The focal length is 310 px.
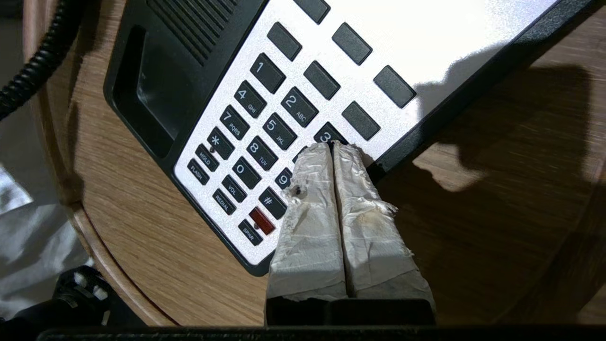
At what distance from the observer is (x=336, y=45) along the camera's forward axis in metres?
0.11

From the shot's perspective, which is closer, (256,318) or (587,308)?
(587,308)

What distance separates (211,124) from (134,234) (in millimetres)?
158

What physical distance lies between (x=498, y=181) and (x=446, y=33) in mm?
76

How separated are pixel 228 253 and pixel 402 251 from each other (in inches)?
6.09

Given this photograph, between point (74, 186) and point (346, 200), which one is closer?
point (346, 200)

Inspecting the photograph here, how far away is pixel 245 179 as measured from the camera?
0.14 meters

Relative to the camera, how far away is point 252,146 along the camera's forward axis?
0.14 m

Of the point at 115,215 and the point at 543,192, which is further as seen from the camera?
the point at 115,215

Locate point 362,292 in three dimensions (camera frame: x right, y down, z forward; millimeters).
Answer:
(14, 28, 70)

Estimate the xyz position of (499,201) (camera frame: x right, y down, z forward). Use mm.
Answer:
(89, 13, 134)

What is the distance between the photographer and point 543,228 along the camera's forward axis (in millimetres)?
128

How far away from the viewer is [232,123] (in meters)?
0.14

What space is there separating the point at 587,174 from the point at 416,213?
2.70 inches

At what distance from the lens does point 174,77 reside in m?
0.16

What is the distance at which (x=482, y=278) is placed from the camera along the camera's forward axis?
144mm

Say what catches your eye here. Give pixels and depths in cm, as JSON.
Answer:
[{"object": "keys", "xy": [262, 153], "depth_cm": 13.4}]

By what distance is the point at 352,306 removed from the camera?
6.5 cm
